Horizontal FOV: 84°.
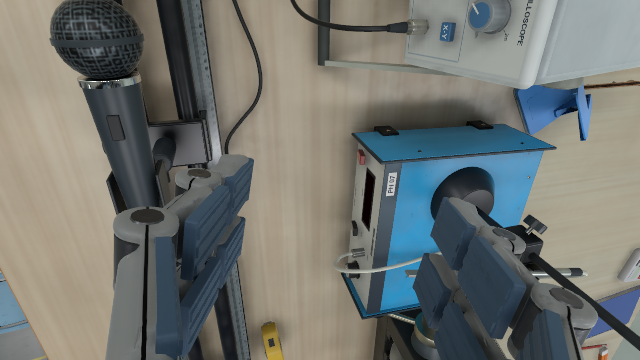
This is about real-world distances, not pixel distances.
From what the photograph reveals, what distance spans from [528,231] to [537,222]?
17 mm

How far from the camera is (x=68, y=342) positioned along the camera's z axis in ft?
1.98

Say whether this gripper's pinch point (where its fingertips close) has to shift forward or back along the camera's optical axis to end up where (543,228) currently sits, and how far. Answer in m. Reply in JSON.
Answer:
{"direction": "forward", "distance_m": 0.263}

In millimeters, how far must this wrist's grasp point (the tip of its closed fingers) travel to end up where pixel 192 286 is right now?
59

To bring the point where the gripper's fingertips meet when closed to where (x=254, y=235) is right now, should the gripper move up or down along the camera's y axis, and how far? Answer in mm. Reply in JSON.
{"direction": "down", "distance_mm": 68}

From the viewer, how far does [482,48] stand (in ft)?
1.01

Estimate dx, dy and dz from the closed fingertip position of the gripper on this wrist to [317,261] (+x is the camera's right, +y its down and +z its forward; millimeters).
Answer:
(-12, 125, 519)

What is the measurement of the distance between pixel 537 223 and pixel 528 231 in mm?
16

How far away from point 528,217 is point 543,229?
20 mm

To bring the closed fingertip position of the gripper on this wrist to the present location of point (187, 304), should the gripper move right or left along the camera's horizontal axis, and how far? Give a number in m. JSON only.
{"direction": "left", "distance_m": 0.046}

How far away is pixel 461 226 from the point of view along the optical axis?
0.433 feet

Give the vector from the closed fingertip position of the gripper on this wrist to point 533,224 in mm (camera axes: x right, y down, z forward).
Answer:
(237, 25, 265)

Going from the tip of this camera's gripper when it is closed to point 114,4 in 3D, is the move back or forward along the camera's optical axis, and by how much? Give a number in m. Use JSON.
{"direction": "forward", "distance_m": 0.076}

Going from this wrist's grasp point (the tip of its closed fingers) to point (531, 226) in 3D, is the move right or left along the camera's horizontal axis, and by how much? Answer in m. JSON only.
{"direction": "right", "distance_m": 0.235}

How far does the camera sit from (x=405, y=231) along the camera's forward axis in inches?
20.94

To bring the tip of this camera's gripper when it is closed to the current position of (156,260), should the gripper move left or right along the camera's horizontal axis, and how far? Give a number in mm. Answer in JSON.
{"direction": "left", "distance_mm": 42}

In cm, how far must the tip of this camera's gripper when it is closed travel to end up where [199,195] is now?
6.2

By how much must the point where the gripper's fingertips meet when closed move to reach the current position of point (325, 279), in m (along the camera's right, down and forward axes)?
(0.003, 0.166, 0.544)

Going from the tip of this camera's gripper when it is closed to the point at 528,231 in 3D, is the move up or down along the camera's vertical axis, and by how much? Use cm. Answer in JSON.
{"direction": "down", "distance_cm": 3.5}

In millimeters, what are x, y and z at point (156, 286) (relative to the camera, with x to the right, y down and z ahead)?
(-31, 20, 69)
